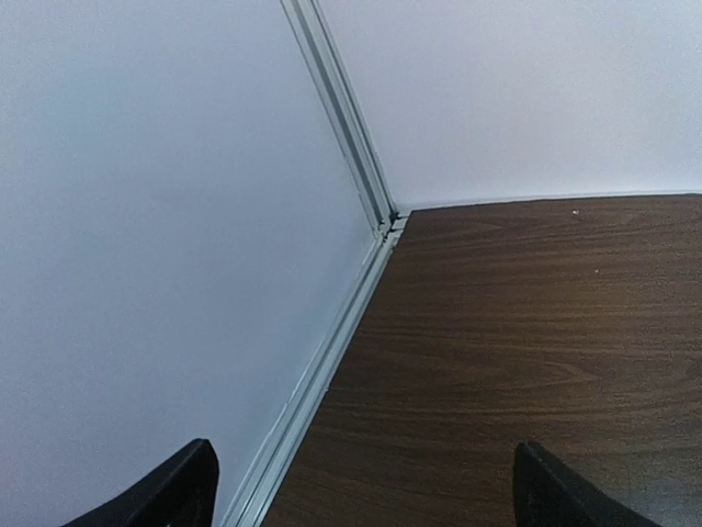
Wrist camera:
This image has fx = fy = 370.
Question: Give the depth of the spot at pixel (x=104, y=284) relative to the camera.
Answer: 7.1 in

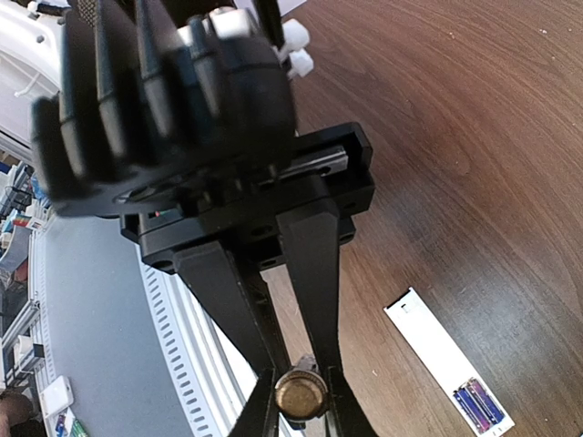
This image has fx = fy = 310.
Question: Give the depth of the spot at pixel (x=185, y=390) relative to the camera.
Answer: 12.0 in

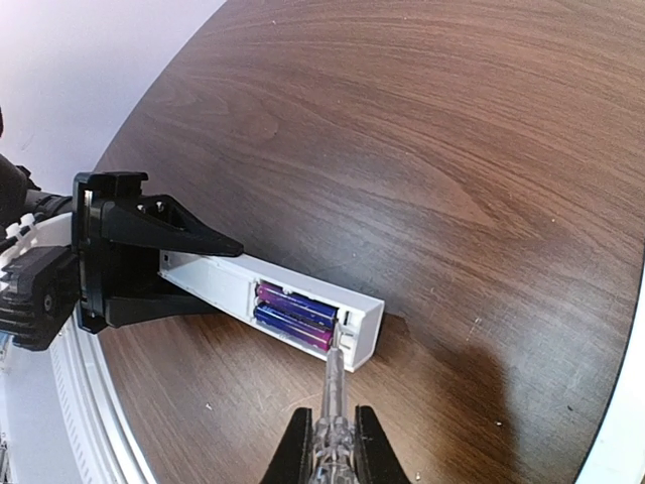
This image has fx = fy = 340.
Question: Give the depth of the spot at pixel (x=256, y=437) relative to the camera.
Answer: 6.6 in

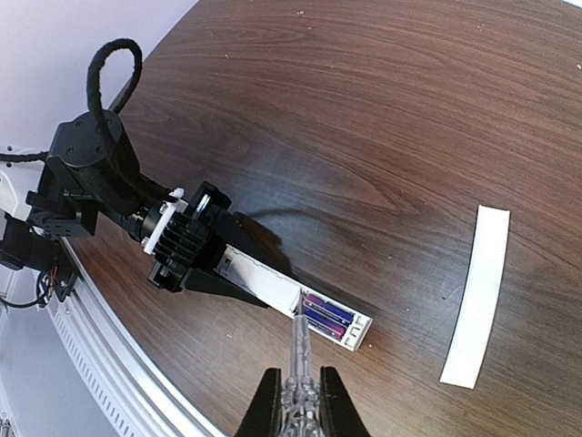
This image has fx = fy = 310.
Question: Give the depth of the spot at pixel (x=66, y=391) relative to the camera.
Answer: 13.2 in

